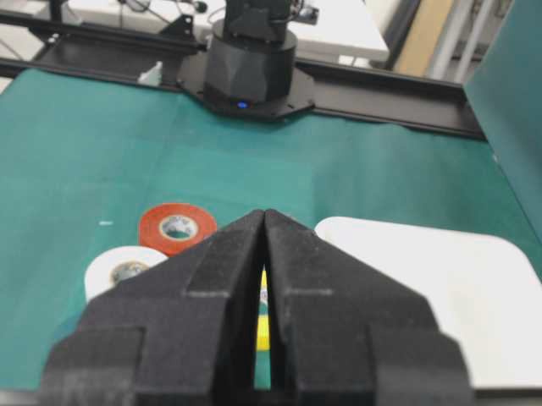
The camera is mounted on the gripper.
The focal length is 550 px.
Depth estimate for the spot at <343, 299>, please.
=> Approximately 76 millimeters.
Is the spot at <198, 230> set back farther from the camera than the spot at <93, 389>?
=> Yes
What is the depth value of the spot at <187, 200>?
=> Estimated at 566 millimeters.
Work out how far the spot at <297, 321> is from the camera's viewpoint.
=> Around 72 millimeters.
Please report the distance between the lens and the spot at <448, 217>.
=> Maybe 629 millimeters.
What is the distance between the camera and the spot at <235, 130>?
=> It's 686 millimeters away.
